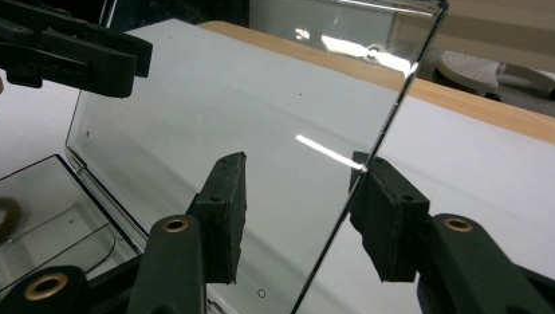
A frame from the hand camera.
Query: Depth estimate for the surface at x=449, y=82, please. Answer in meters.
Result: 1.598 m
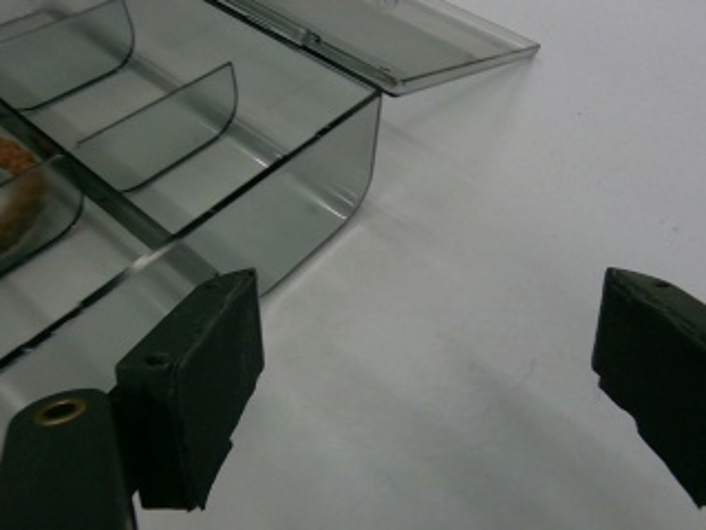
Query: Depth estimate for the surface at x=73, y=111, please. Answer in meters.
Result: 0.181 m
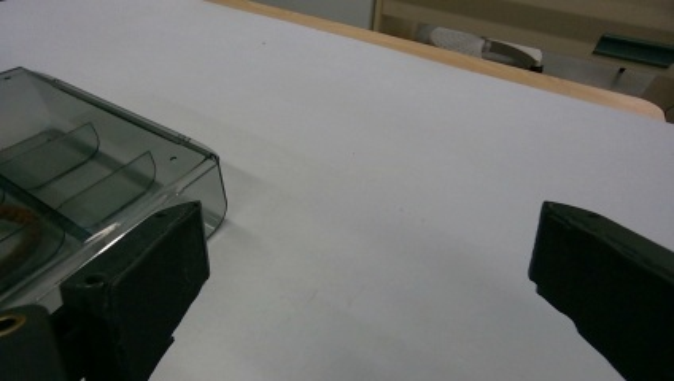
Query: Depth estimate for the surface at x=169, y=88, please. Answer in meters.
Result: 0.321 m
